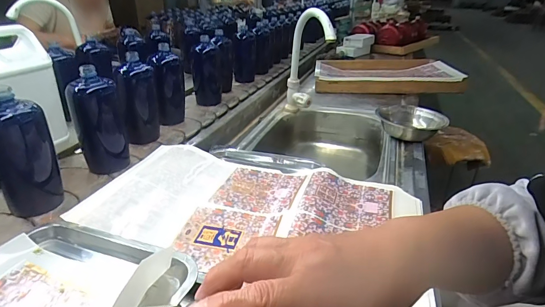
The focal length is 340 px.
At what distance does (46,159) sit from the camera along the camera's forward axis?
533 mm

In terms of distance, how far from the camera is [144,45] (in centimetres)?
113.7

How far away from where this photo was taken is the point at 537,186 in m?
0.316

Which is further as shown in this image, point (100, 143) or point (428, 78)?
point (428, 78)

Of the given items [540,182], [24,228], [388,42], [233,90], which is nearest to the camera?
[540,182]

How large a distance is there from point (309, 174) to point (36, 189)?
448 mm

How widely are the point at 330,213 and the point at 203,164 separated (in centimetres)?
28.2

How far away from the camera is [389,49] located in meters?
1.992

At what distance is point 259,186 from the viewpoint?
0.632 meters

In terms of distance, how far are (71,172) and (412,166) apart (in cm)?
67.5

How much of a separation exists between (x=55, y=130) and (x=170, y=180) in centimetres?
28.4

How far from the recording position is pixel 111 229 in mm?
494

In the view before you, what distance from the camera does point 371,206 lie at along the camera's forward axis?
0.566 meters

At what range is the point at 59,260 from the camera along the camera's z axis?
415 mm

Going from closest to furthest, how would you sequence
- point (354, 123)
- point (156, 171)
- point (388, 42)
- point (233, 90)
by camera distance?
point (156, 171) → point (354, 123) → point (233, 90) → point (388, 42)

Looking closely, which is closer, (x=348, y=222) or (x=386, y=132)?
(x=348, y=222)

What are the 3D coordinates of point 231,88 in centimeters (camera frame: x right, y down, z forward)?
(-14.1, -22.3, 117.6)

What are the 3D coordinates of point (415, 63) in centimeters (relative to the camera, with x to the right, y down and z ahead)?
(63.4, -39.9, 152.6)

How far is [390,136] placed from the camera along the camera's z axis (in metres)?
0.812

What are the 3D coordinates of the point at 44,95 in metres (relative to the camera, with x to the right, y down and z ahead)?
(-0.435, -0.111, 0.654)

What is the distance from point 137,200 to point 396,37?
6.130 ft

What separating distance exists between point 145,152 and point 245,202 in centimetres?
26.8

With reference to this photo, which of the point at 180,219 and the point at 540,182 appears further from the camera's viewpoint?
the point at 180,219
